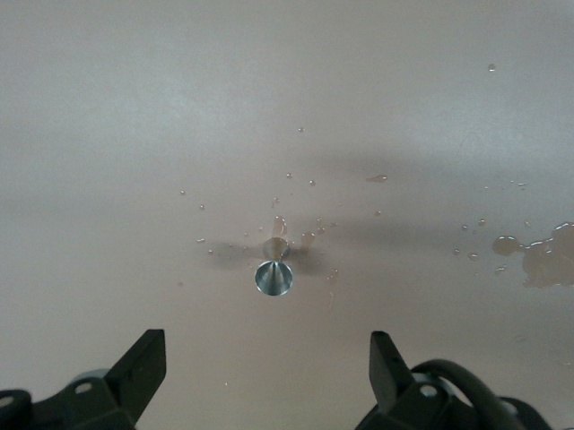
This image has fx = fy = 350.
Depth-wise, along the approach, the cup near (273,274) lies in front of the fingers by 27.7 cm.
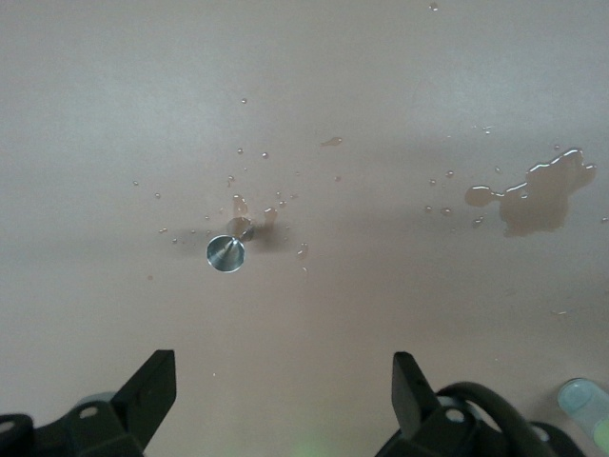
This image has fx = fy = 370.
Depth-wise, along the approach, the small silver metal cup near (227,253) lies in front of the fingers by 29.8 cm.
